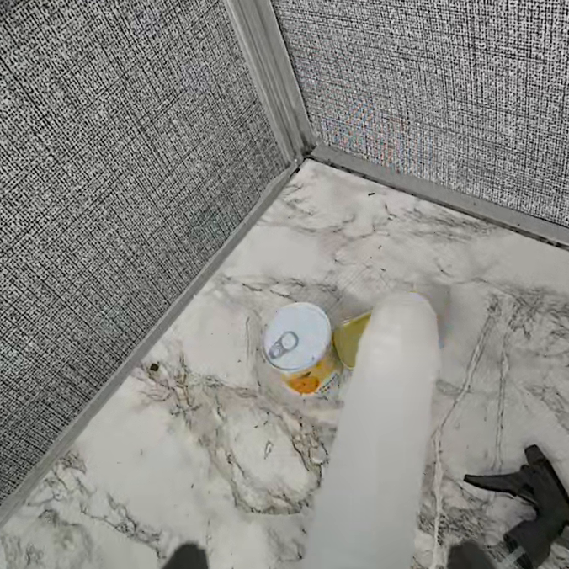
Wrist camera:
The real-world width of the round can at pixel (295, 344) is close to 6.8 cm.
